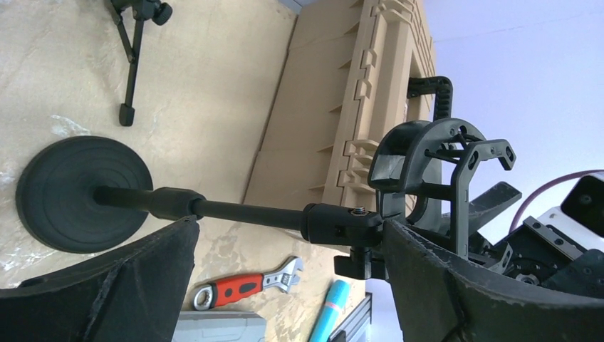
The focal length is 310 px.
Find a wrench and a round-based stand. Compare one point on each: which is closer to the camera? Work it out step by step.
Wrench: pixel (221, 292), depth ~ 41.6 cm
Round-based stand: pixel (85, 163), depth ~ 27.6 cm
Depths: 27.6 < 41.6
Answer: round-based stand
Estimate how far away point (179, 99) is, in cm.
36.8
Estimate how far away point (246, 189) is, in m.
0.47
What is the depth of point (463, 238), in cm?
15.8
